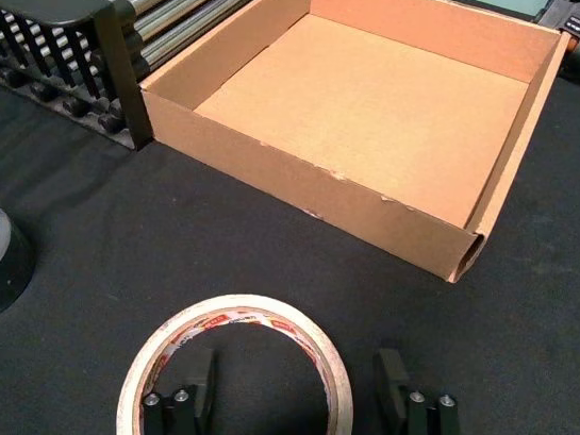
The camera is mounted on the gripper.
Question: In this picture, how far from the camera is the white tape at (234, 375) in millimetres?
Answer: 175

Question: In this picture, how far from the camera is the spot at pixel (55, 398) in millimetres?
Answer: 167

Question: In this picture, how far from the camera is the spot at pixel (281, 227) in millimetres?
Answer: 225

